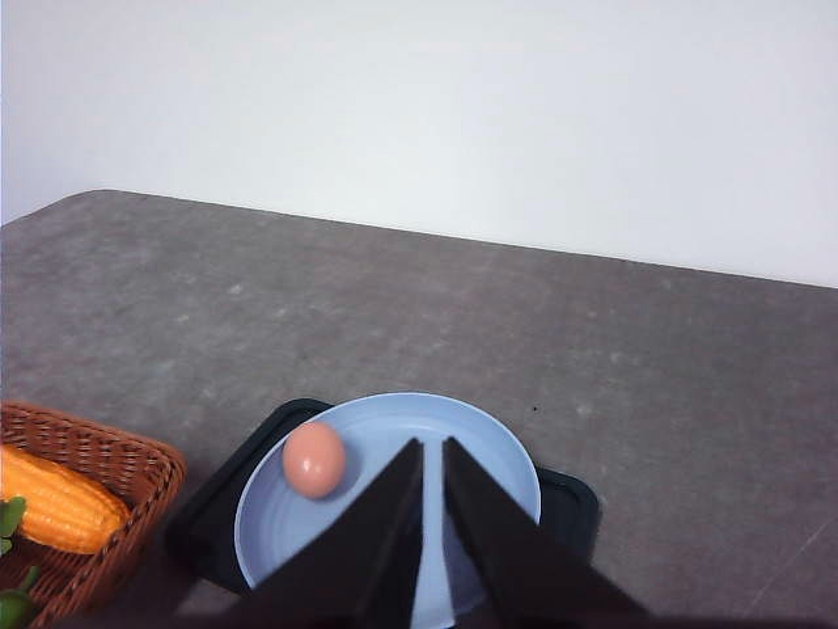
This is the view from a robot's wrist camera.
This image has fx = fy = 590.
Checking: how far is the corn cob at pixel (59, 501) from the tray at pixel (211, 518)? Measure in inches. Just the number.
Answer:
3.7
How far does the camera sit from the basket at pixel (111, 459)? Measure in inches. Just the number.
Answer:
16.0
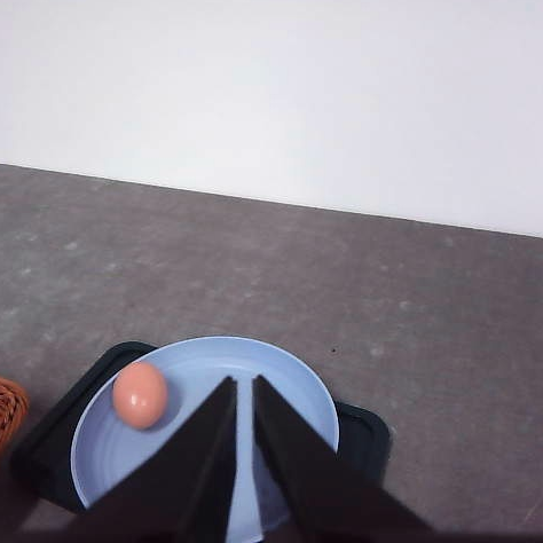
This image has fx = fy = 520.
Checking: how far is the egg at pixel (139, 394) from the plate at pixel (301, 394)? Measure in inches. Just the number.
Answer:
5.2
How far does the camera sit from the egg at pixel (139, 394)? Measure in inches. Just the number.
Answer:
16.1
